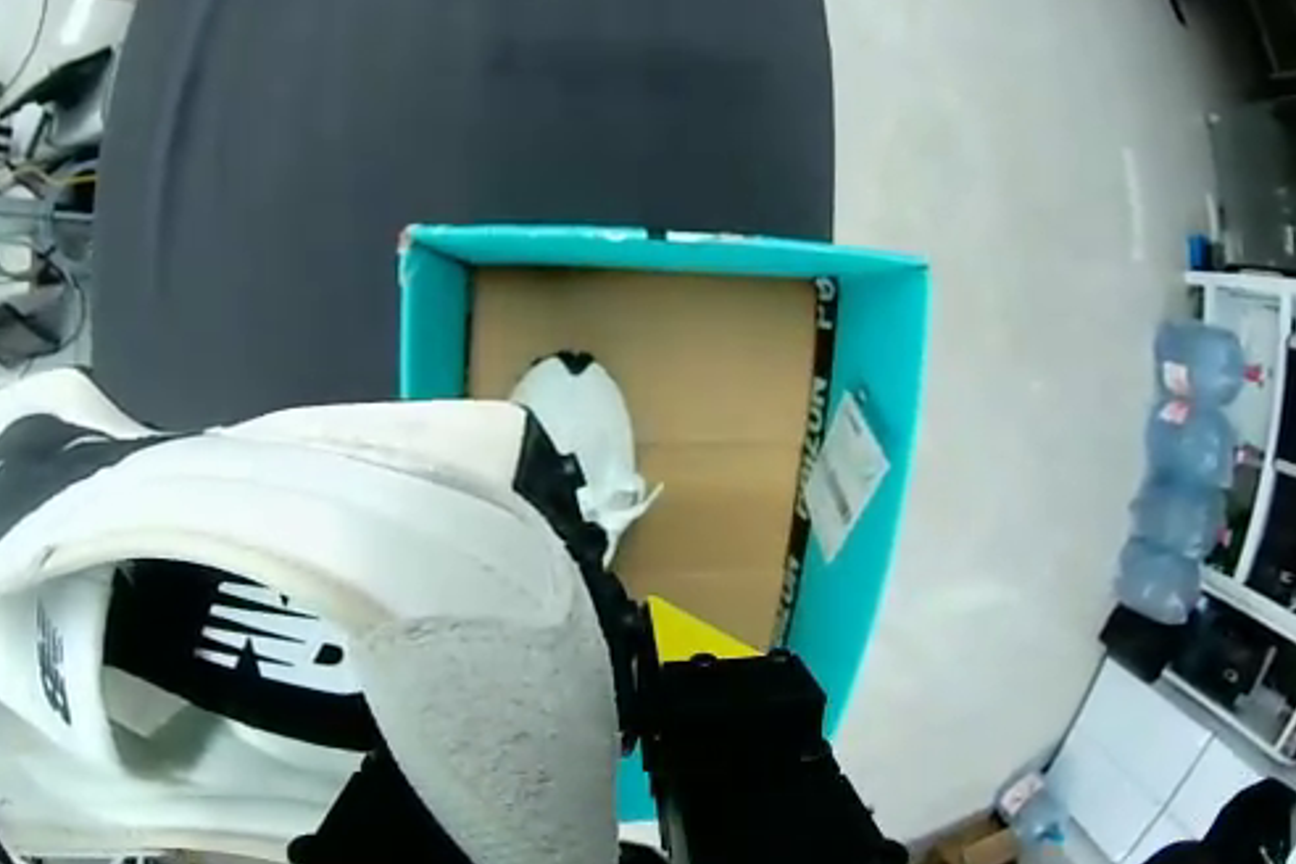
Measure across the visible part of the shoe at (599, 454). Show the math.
Physical span: about 12.2 cm
Edges: (544, 359), (637, 518)
Span in pixels = sqrt((637 - 544)^2 + (518 - 359)^2) = 184 px
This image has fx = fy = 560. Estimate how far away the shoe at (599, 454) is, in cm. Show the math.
Distance from the camera = focal length * physical span / span in pixels = 560 * 12.2 / 184 = 37.1 cm
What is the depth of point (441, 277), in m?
0.32
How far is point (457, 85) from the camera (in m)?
0.38
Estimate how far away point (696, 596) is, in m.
0.46
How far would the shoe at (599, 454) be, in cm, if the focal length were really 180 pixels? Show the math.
Distance from the camera = focal length * physical span / span in pixels = 180 * 12.2 / 184 = 11.9 cm
